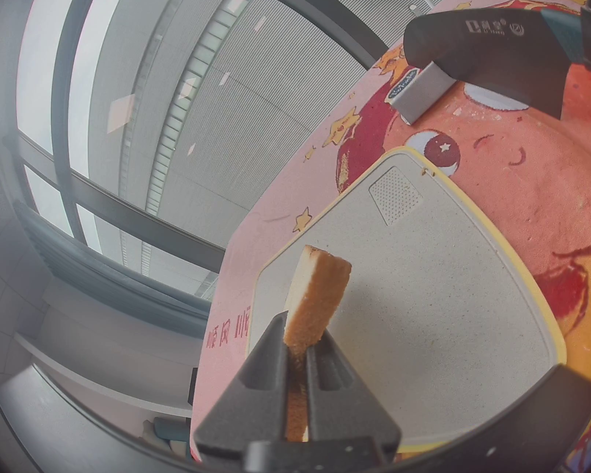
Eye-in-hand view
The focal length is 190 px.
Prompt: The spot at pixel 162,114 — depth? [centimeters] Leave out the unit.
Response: 63.6

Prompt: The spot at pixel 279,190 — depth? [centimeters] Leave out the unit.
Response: 35.6

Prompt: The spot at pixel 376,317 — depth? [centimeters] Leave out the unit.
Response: 10.1

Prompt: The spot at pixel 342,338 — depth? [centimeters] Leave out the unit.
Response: 11.4

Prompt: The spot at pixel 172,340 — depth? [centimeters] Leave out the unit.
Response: 249.8

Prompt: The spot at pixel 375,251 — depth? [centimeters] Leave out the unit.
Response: 12.2

